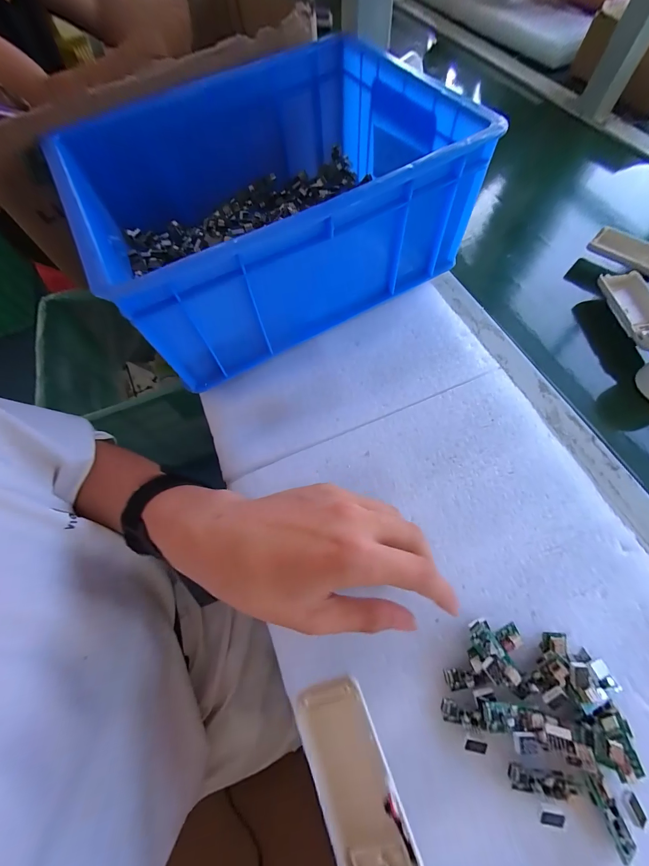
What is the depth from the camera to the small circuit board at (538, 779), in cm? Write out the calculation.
Opposite edges: (507, 775), (578, 789)
Physical span parallel to the image plane ≈ 4.2 cm
Apparent span = sqrt((578 - 507)^2 + (789 - 775)^2) = 72 px
Focal length ≈ 320 px
Depth = focal length * physical span / apparent span = 320 * 4.2 / 72 = 18.7 cm
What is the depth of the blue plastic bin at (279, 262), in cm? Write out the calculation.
Opposite edges: (86, 277), (505, 123)
Physical span parallel to the image plane ≈ 47.1 cm
Apparent span = sqrt((505 - 86)^2 + (277 - 123)^2) = 446 px
Depth = focal length * physical span / apparent span = 320 * 47.1 / 446 = 33.8 cm
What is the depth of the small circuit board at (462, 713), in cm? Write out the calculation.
Opposite edges: (440, 708), (484, 722)
Physical span parallel to the image plane ≈ 2.9 cm
Apparent span = sqrt((484 - 440)^2 + (722 - 708)^2) = 46 px
Depth = focal length * physical span / apparent span = 320 * 2.9 / 46 = 20.2 cm
